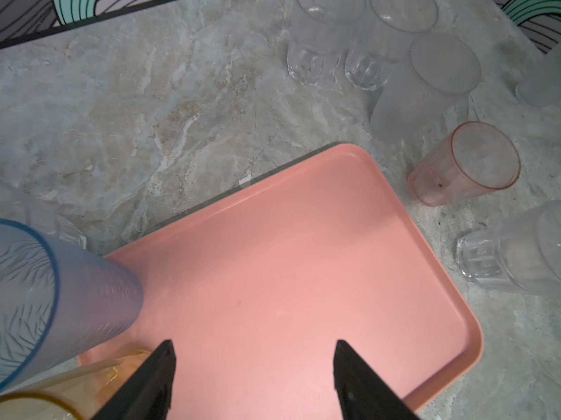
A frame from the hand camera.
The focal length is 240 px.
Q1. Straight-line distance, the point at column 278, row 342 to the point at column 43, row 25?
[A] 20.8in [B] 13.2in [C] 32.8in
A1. [A]

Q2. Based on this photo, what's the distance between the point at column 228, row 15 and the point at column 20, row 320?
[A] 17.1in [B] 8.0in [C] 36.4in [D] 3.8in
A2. [A]

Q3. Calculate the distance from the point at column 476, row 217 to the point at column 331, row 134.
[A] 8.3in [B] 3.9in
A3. [A]

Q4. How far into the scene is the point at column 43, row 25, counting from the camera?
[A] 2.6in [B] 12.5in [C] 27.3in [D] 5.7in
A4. [B]

